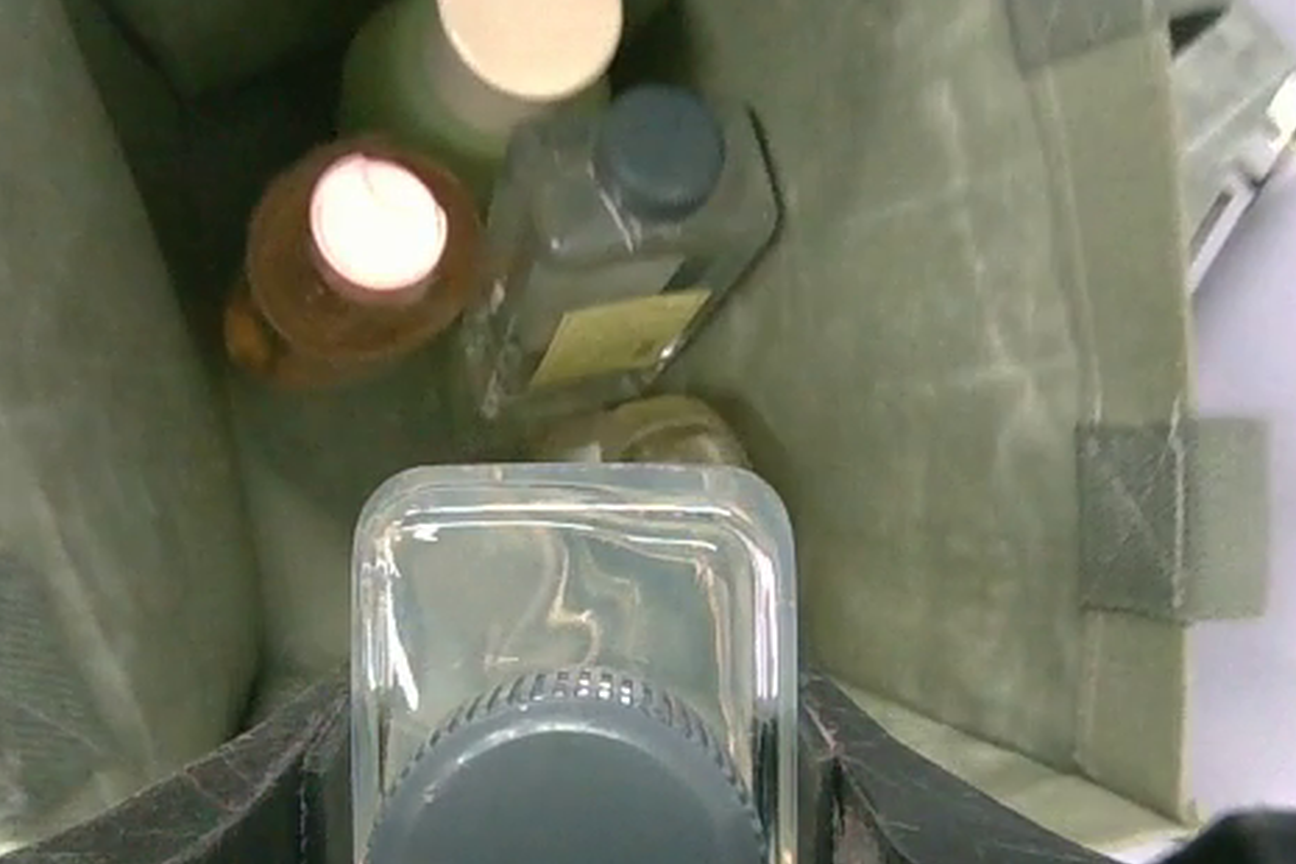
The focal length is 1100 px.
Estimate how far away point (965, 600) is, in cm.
28.7
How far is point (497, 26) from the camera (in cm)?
27.7
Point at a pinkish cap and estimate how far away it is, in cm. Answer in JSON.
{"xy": [380, 227], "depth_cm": 25.3}
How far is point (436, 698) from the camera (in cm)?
11.8
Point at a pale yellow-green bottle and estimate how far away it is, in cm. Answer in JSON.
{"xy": [511, 26], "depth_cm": 27.8}
